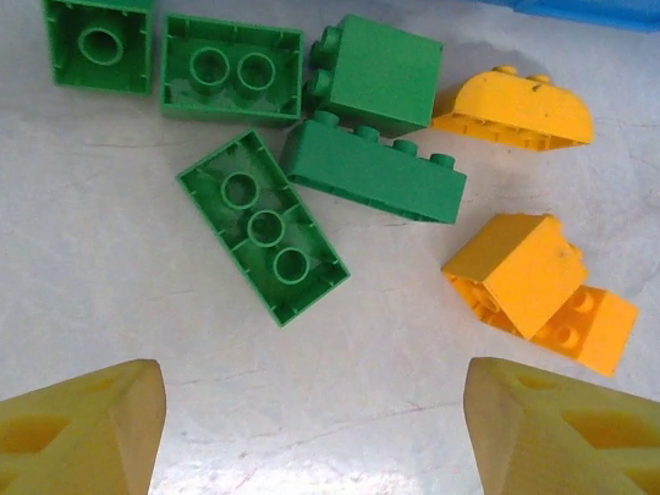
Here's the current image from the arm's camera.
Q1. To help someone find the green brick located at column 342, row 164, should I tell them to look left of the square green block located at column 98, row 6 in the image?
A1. No.

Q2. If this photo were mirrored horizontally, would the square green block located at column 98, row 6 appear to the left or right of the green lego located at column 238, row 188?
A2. Right.

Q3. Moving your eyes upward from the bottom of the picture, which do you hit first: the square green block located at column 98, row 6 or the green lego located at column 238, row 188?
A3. The green lego.

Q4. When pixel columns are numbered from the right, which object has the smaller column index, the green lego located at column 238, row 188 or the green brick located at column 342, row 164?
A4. The green brick.

